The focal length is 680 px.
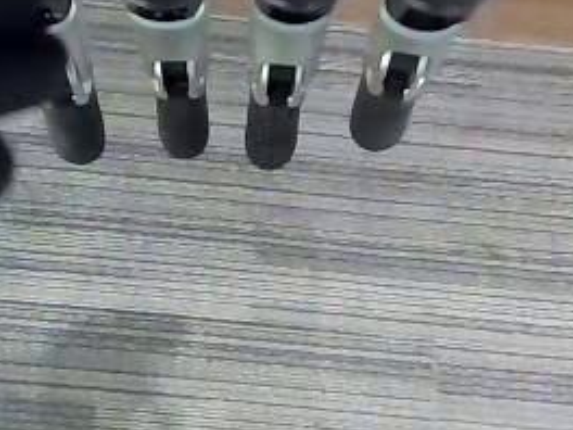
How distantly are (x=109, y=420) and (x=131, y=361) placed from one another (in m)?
0.052

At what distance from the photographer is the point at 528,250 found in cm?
65.9

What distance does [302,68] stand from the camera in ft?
0.675

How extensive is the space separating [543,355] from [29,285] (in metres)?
0.458

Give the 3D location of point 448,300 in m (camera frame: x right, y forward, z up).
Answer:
(0.143, 0.634, -0.077)

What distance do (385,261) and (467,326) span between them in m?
0.091

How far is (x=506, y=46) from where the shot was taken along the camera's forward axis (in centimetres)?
71.9

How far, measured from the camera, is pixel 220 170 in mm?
641

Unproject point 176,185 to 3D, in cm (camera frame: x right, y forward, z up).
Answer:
(-10.3, 63.1, 2.8)

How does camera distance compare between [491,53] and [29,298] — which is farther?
[491,53]

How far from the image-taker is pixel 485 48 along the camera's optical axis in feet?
2.343

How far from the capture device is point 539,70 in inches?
28.14

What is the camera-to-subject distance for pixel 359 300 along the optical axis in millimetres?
623

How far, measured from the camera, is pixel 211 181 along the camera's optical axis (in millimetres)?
637

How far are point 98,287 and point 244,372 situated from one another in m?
0.149

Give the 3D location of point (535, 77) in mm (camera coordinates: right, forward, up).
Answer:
(241, 712, 135)

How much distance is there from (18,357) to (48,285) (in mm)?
67

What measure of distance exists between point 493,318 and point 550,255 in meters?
0.082

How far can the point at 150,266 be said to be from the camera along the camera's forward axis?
60.6 centimetres
